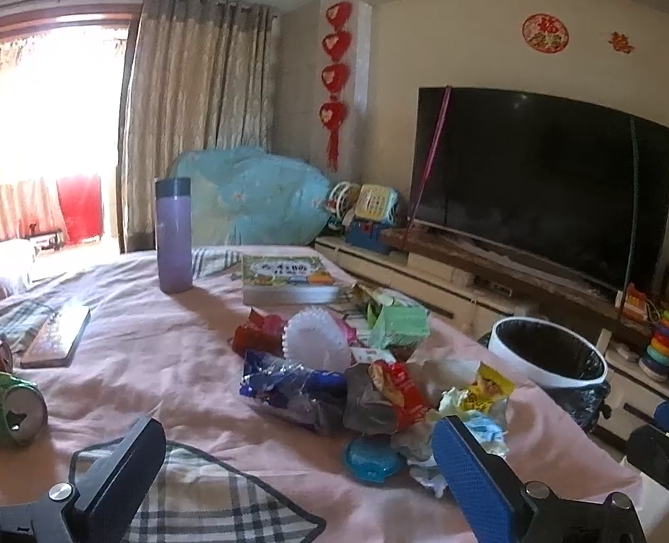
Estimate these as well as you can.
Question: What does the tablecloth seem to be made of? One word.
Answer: Fabric

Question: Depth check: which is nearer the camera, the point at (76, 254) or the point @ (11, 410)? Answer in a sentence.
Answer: The point @ (11, 410) is closest.

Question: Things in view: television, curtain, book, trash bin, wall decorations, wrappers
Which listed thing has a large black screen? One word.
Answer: Television

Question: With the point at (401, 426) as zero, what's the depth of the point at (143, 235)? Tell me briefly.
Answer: 1.97 m, approximately.

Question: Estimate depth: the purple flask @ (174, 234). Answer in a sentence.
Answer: I'd estimate 0.54 m.

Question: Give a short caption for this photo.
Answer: Litter piled on a living room table

